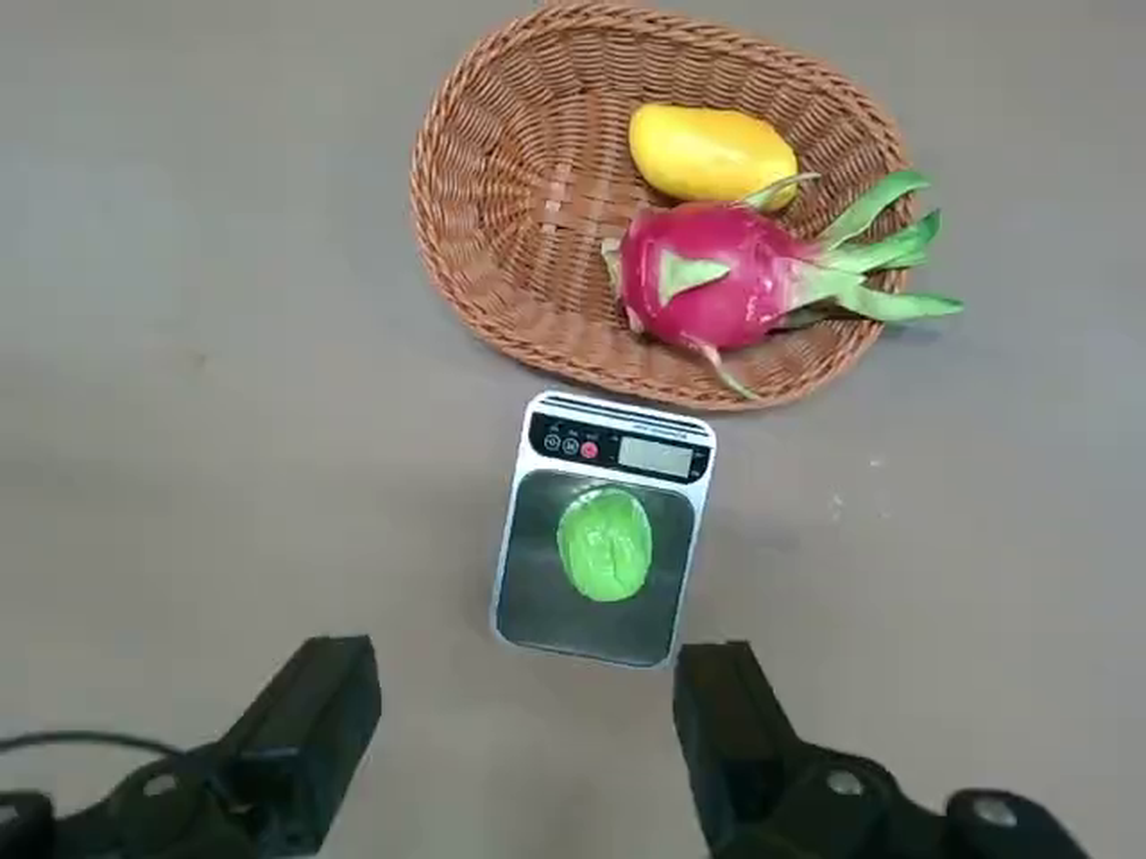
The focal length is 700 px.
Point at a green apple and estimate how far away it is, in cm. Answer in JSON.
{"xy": [606, 541], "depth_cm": 45.5}
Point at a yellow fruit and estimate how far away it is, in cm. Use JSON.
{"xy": [708, 154], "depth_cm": 45.7}
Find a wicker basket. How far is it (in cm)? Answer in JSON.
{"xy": [520, 188], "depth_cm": 52.1}
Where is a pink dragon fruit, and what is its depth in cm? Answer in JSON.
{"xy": [717, 276], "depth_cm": 40.1}
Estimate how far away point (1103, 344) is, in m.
0.528
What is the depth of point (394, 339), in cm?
54.4
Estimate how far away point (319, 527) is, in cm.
56.3
